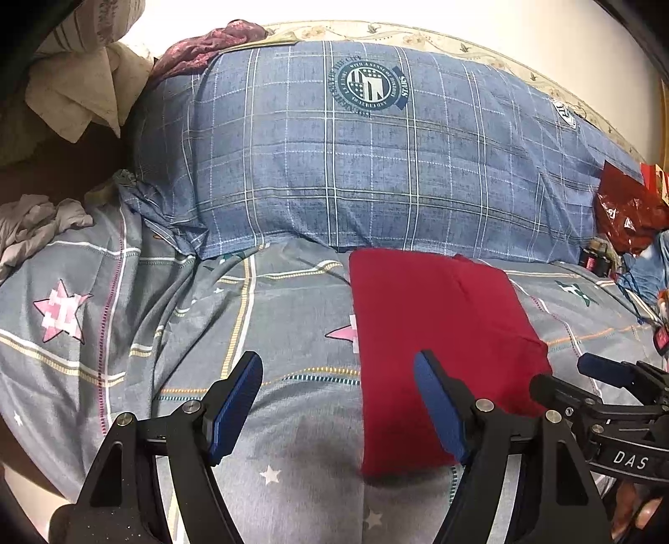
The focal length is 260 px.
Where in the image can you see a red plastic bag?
[627,209]

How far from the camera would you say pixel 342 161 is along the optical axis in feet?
1.421

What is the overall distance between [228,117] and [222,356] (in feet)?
1.457

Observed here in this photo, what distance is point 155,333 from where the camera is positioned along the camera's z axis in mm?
295

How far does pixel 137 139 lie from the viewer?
406mm

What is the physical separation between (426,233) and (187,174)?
0.500 meters

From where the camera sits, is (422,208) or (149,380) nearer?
(149,380)

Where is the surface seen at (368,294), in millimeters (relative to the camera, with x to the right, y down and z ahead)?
(40, 16, 327)

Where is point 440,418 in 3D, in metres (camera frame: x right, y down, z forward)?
(0.038, 0.049, 0.079)

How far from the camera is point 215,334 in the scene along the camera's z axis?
0.321 m

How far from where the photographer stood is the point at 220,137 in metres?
0.417

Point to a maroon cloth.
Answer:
[209, 46]

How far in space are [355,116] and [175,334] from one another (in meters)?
0.478

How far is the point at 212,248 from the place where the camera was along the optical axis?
46.2 cm

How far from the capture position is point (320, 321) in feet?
1.136

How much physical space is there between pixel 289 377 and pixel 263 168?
359 mm

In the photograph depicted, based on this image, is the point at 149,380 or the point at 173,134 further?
the point at 173,134

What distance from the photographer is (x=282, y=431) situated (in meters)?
0.227
